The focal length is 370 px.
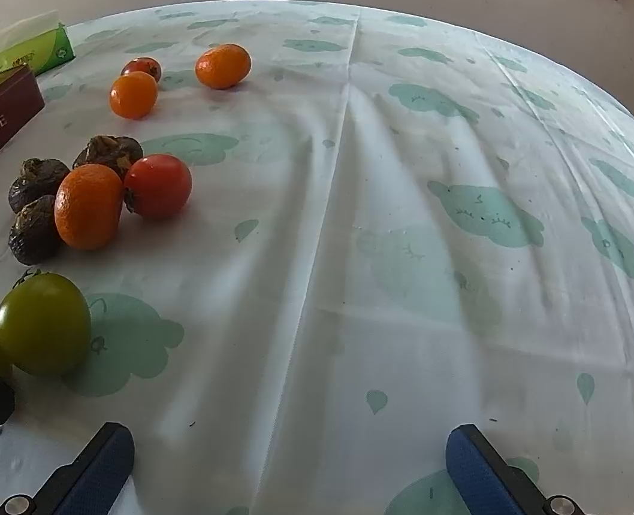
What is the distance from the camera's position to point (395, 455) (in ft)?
0.337

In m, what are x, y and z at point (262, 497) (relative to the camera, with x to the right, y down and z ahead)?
(-0.016, 0.070, 0.092)

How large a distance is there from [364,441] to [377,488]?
16mm

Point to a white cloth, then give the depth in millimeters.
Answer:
(408, 272), 150 millimeters

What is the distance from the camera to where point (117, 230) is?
15.7cm

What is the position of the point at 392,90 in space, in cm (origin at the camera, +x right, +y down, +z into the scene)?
(6.1, -13.4, 26.7)

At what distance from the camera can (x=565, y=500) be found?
5.8cm

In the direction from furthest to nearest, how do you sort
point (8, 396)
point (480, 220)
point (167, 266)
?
1. point (480, 220)
2. point (167, 266)
3. point (8, 396)

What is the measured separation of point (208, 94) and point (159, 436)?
9.31 inches

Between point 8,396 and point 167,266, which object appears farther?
point 167,266

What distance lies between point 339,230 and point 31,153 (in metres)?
0.237

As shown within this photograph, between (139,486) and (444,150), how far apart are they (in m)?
0.232

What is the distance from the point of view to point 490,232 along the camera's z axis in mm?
172

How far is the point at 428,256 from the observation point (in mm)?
157

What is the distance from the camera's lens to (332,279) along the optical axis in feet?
0.475

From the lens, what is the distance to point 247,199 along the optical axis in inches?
6.78

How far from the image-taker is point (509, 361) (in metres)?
0.127

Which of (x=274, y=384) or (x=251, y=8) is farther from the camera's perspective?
(x=251, y=8)
